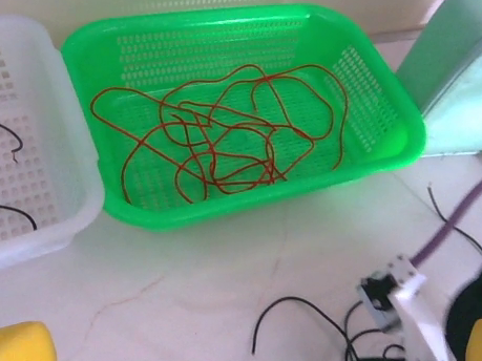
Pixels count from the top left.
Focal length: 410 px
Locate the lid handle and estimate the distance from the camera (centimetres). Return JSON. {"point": null, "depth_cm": null}
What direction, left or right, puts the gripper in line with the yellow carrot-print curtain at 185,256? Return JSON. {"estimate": null}
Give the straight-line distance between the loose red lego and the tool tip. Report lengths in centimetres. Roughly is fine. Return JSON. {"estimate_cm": null}
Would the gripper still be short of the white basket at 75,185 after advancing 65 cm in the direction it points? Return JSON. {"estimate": false}
